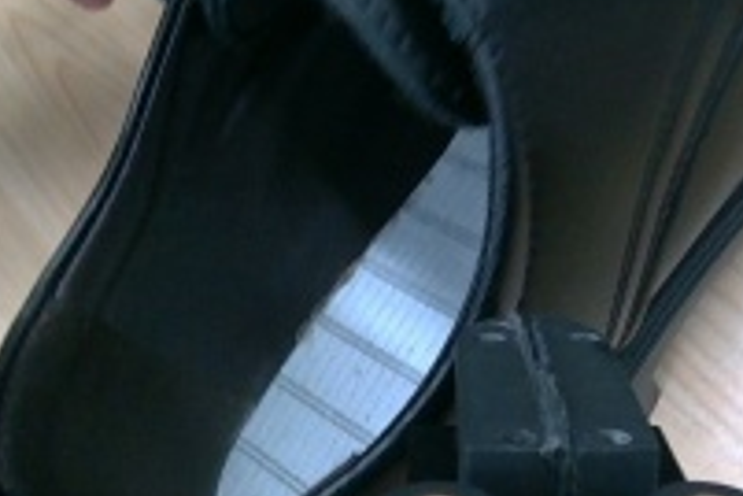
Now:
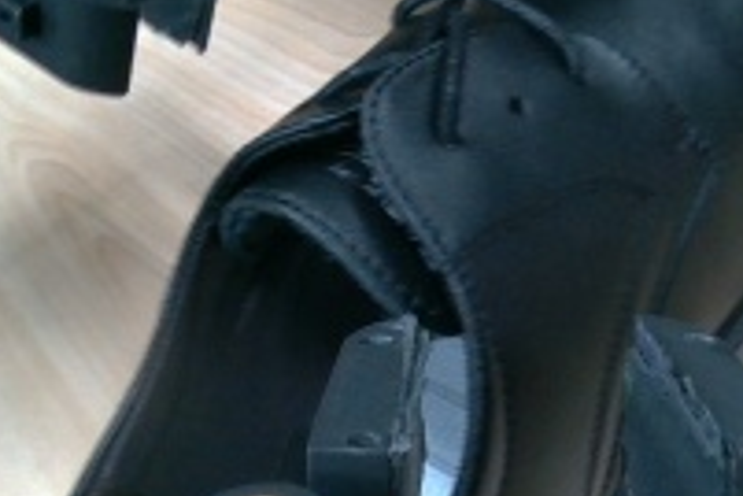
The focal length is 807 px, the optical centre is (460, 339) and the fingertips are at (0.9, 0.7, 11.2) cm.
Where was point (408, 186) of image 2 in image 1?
out of view
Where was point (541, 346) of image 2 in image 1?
[577, 145]
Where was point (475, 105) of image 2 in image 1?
out of view
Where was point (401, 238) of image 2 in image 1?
out of view
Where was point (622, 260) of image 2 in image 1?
[672, 57]
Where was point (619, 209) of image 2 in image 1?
out of view
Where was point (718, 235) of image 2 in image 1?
out of view
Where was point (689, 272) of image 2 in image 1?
[740, 84]
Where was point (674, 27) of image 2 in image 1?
out of view
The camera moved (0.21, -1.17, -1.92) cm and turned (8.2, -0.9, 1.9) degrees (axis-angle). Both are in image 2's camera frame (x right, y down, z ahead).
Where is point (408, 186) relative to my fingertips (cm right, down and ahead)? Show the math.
Match in image 1: out of view, so can't triangulate
Depth by eye ≈ 13.2 cm
Right of the camera = (x - centre x) · depth / focal length = (408 - 460) · 13.2 / 807 = -0.9 cm
Down from the camera = (y - centre y) · depth / focal length = (186 - 339) · 13.2 / 807 = -2.5 cm
From the fingertips = (right, down, depth) - fingertips = (-0.9, -2.5, 13.2) - (0.9, 0.7, 11.2) = (-1.8, -3.2, 2.0) cm
If I closed now, would that point be between the fingertips? no
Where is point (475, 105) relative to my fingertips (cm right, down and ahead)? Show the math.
Match in image 1: out of view, so can't triangulate
Depth by eye ≈ 14.4 cm
Right of the camera = (x - centre x) · depth / focal length = (475 - 460) · 14.4 / 807 = 0.3 cm
Down from the camera = (y - centre y) · depth / focal length = (105 - 339) · 14.4 / 807 = -4.2 cm
From the fingertips = (right, down, depth) - fingertips = (0.3, -4.2, 14.4) - (0.9, 0.7, 11.2) = (-0.6, -4.9, 3.2) cm
If I closed now, would that point be between the fingertips? no
